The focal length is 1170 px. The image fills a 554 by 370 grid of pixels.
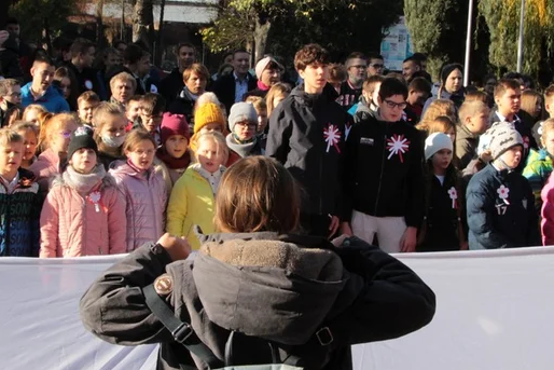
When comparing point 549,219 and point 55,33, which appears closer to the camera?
point 549,219

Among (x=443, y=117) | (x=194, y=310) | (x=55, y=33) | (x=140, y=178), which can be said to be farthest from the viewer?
(x=55, y=33)

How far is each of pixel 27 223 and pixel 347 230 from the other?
2.29 metres

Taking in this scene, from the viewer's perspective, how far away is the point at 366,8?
3926 cm

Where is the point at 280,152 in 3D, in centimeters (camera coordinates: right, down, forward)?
(2, -21, 763)

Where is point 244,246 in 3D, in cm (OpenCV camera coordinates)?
(-8, 15, 291)

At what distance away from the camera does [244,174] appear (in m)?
3.06

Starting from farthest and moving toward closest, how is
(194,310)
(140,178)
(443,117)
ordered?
1. (443,117)
2. (140,178)
3. (194,310)

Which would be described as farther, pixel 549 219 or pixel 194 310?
pixel 549 219

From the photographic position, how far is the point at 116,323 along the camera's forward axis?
10.1 ft

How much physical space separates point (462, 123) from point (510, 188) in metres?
1.66

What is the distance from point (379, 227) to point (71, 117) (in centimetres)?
211

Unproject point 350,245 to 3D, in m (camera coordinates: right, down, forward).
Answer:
(0.20, 0.16, 3.20)

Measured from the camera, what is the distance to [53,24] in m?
36.5

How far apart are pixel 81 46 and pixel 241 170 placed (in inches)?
405

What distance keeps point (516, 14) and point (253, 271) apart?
25649 mm

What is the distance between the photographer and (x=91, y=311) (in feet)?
10.2

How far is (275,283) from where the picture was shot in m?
2.83

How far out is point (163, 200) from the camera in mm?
6666

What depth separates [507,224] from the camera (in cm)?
716

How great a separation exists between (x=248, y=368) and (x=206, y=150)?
4.02 meters

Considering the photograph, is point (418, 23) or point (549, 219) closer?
point (549, 219)

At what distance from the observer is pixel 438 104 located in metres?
8.74
